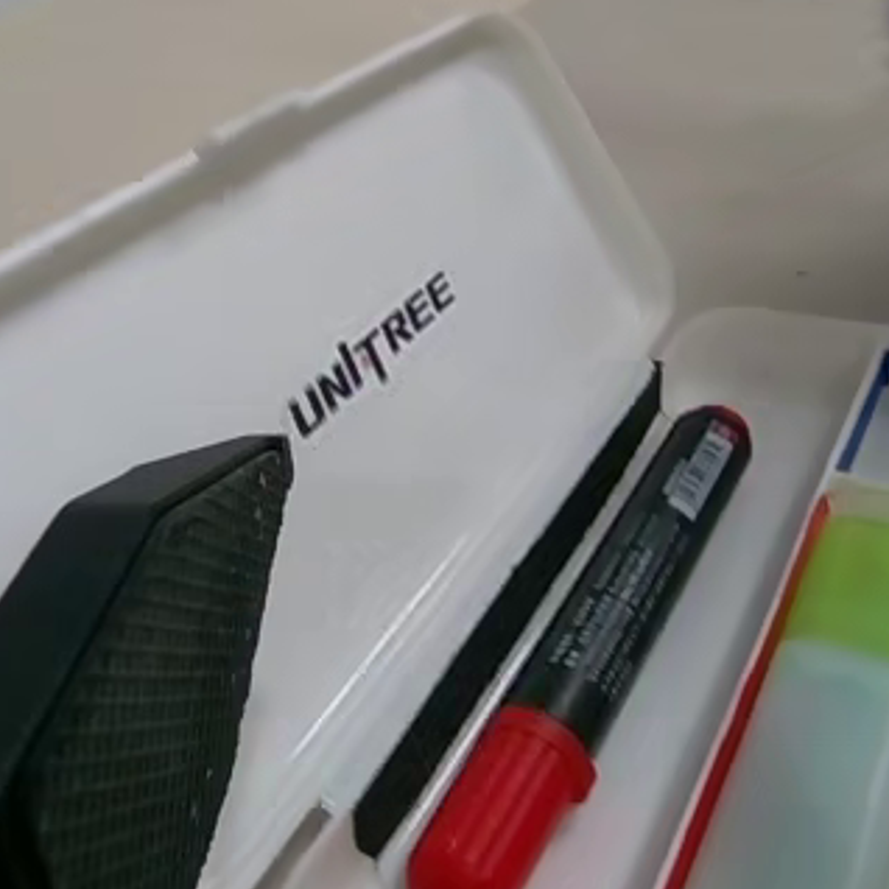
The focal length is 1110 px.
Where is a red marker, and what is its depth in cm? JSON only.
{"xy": [529, 767], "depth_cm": 17.9}
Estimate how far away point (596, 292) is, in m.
0.268
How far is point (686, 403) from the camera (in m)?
0.275
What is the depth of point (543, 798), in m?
0.177
